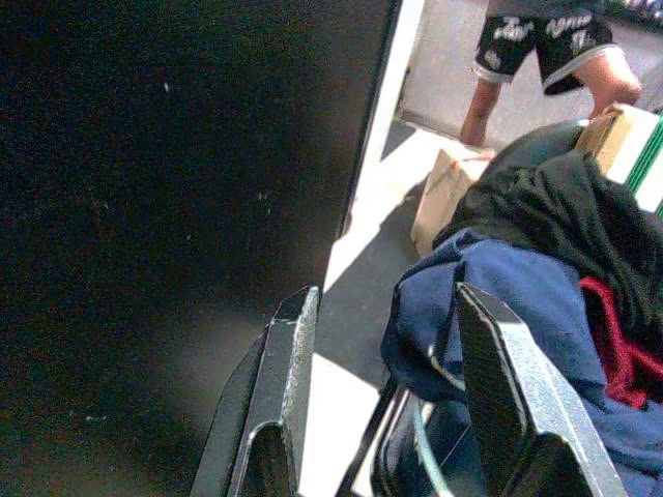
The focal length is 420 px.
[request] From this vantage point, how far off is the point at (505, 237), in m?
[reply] 0.35 metres
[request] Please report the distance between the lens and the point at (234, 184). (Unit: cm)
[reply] 29 centimetres
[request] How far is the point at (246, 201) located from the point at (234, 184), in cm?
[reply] 3 centimetres
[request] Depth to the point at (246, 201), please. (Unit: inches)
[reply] 12 inches
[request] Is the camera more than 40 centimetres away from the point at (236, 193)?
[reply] nope
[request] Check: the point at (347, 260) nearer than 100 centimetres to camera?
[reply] nope
